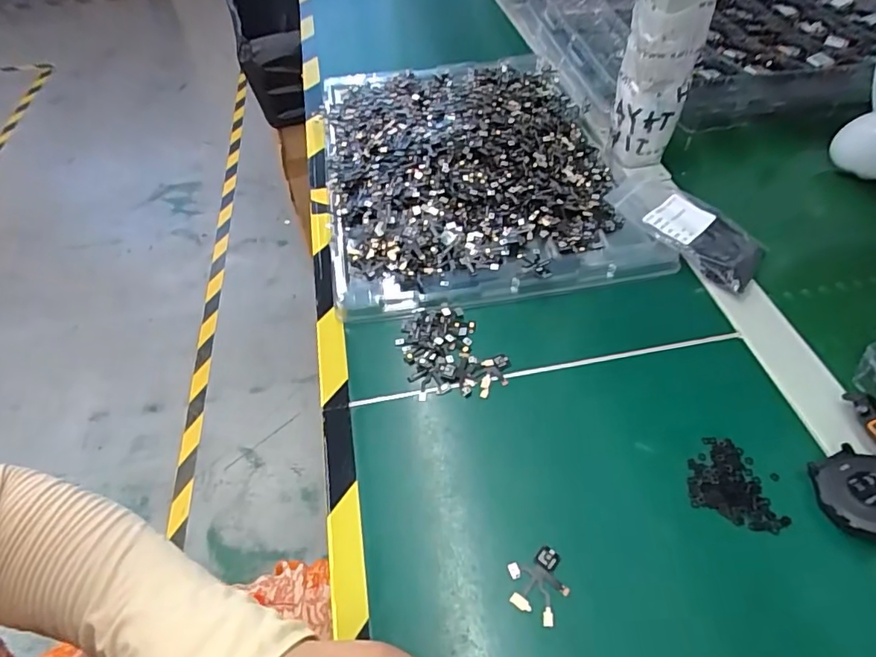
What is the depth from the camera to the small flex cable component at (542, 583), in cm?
27.5
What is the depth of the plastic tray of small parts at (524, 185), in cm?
50.5
